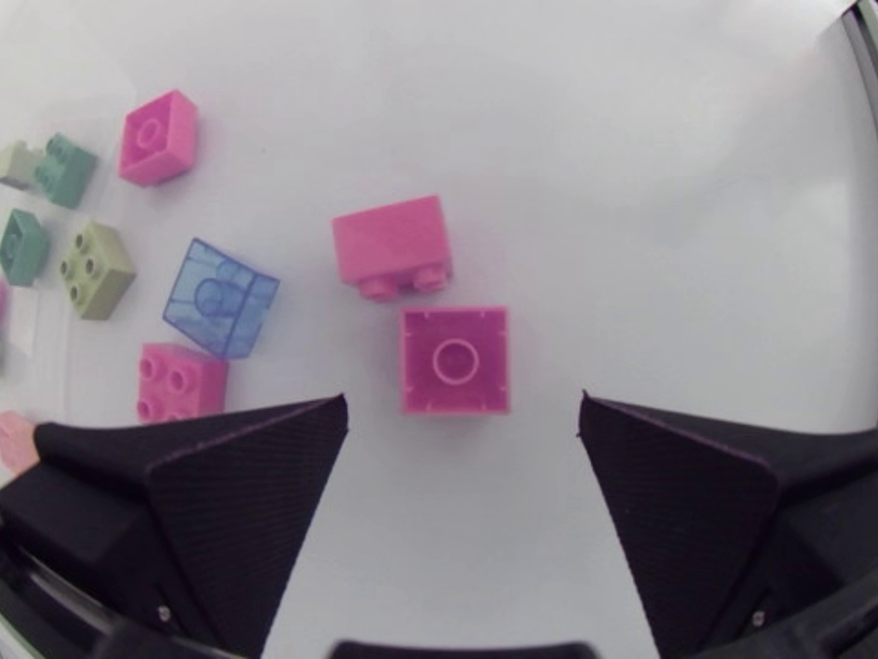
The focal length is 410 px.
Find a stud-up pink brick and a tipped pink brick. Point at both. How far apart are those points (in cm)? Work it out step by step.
Stud-up pink brick: at (456, 359), depth ≈ 12.2 cm
Tipped pink brick: at (394, 244), depth ≈ 11.2 cm
Offset across the image ≈ 3.7 cm
Depth offset = 12.2 − 11.2 = 1.0 cm
Distance = √(offset across the image² + depth offset²) = √(3.7² + 1.0²) = 3.8 cm
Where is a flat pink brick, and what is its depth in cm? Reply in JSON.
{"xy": [180, 381], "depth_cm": 12.1}
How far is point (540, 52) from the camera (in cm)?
14.9
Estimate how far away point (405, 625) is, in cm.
13.1
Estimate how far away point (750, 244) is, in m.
0.143
